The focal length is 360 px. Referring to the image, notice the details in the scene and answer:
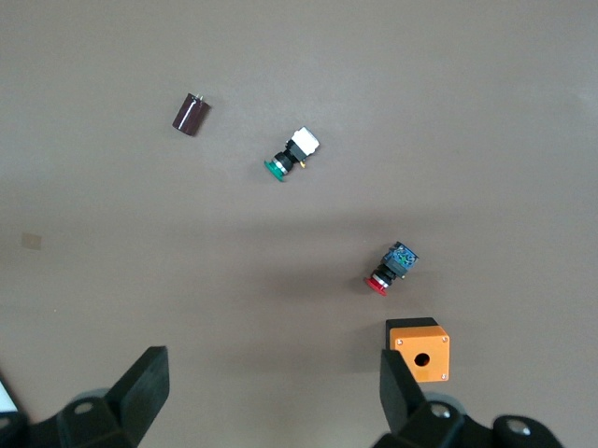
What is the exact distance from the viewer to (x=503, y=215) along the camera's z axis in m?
0.539

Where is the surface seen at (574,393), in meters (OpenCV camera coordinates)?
(0.449, 0.277, 0.591)

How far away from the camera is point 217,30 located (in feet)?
1.622

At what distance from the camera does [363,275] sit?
558mm

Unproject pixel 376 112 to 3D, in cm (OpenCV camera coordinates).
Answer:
(10.6, -16.1, 51.3)

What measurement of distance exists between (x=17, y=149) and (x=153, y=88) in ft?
0.741

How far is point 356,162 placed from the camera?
52.6 centimetres

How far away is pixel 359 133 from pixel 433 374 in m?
0.365

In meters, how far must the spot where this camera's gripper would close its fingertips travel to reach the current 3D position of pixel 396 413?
0.060

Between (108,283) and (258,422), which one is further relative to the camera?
(258,422)

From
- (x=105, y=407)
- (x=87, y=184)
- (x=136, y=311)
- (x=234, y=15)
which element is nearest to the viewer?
(x=105, y=407)

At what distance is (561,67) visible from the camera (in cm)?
50.0

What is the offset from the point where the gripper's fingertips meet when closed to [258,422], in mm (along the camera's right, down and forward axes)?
(-62, 273, 443)

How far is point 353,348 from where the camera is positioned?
581mm

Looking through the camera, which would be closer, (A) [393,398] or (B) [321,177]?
(A) [393,398]

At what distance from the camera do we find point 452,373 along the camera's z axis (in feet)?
1.926

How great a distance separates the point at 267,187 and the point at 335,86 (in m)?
0.172

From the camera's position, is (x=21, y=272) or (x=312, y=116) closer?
(x=312, y=116)

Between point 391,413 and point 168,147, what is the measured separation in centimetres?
49.1

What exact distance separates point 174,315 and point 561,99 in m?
0.659

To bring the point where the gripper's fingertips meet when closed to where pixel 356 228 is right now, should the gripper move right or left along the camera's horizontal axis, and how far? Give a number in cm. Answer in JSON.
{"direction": "right", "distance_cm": 9.3}

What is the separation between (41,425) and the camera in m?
0.104

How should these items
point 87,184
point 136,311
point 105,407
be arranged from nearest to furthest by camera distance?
point 105,407 → point 87,184 → point 136,311

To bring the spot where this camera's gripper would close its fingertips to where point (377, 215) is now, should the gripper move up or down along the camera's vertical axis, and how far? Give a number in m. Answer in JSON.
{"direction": "up", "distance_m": 0.075}

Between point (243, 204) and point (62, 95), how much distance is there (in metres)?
0.301

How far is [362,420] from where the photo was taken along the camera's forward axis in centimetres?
60.5

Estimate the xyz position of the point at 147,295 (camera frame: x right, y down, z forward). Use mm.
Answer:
(-243, 110, 567)
